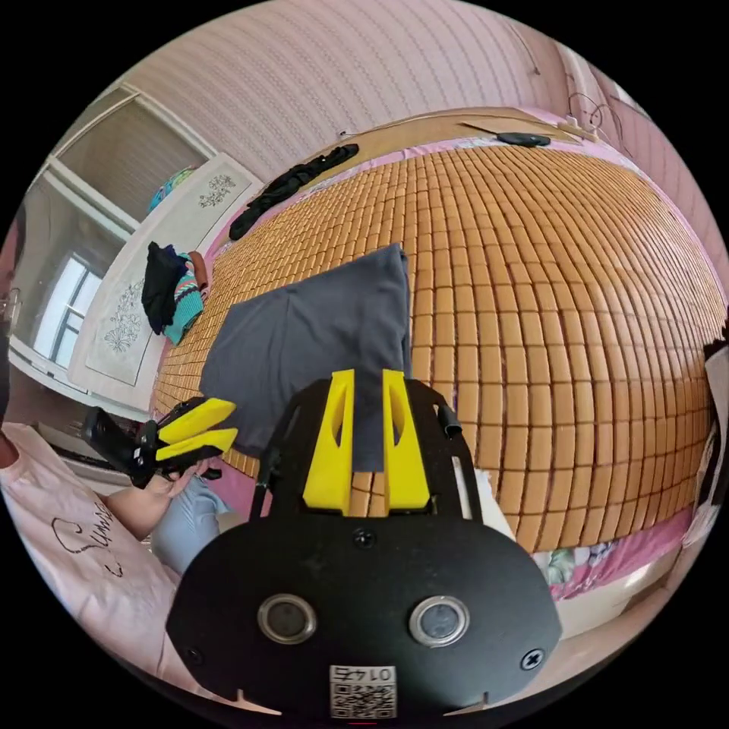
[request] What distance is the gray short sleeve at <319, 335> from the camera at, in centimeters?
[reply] 28.8 cm
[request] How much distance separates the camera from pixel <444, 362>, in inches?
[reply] 8.0 in
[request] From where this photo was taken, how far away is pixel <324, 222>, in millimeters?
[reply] 425 mm
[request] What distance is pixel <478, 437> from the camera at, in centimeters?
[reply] 16.7 cm
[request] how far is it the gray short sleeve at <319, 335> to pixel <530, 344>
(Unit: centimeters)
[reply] 25.2 cm
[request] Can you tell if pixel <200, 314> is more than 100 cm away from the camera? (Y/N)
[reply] N
